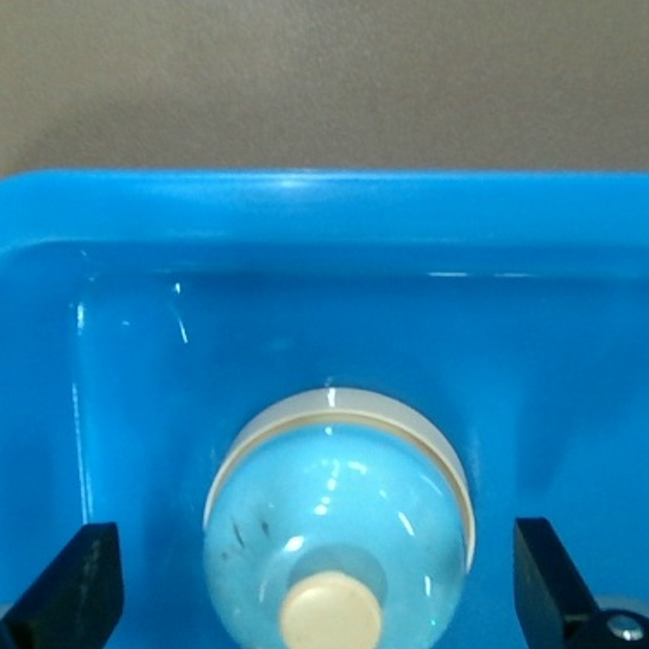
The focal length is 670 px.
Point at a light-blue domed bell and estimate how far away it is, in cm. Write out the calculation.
Position in the image: (337, 537)
Endpoints: (209, 489), (463, 584)
Size in the image = √((463 − 209)² + (584 − 489)²) = 271 px
True size ≈ 5.9 cm
Depth = focal length × true size ÷ size in the image = 670 × 5.9 ÷ 271 = 14.6 cm
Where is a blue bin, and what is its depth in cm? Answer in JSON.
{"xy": [321, 226], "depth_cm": 13.0}
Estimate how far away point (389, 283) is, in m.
0.159
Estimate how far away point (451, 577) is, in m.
0.140
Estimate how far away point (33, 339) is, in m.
0.149
